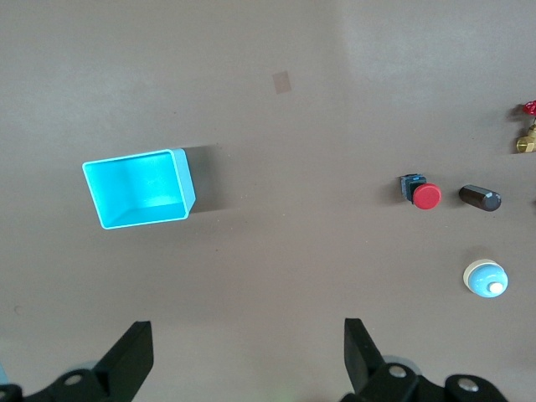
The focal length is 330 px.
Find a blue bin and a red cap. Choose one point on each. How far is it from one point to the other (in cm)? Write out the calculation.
Blue bin: at (142, 188), depth ~ 56.1 cm
Red cap: at (427, 196), depth ~ 45.9 cm
Difference across the image ~ 44.5 cm
Depth difference = 56.1 - 45.9 = 10.2 cm
Straight-line distance = sqrt(difference across the image**2 + depth difference**2) = sqrt(44.5**2 + 10.2**2) = 45.7 cm
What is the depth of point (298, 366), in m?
0.654
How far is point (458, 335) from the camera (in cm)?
60.9
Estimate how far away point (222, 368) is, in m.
0.666
